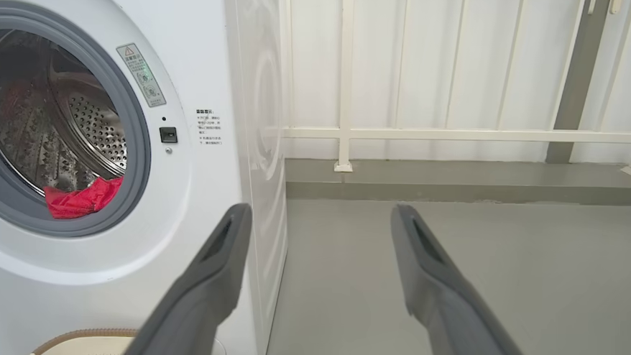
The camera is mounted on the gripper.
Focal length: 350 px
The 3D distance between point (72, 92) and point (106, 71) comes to 0.52 m.
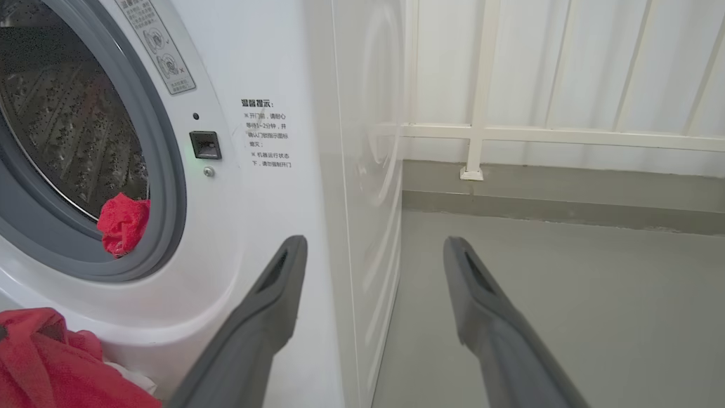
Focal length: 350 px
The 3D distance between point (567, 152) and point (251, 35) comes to 1.29 m.
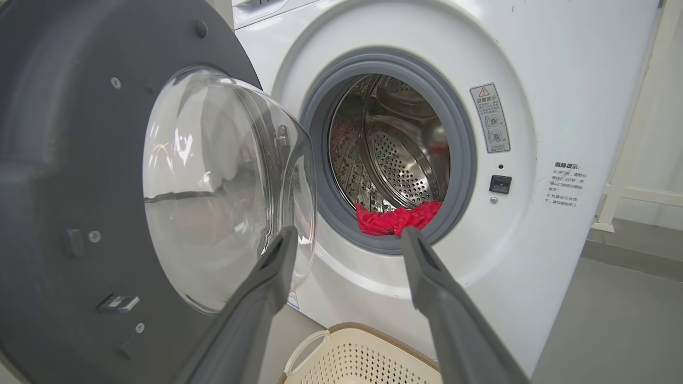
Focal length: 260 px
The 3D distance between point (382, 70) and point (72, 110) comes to 0.34 m.
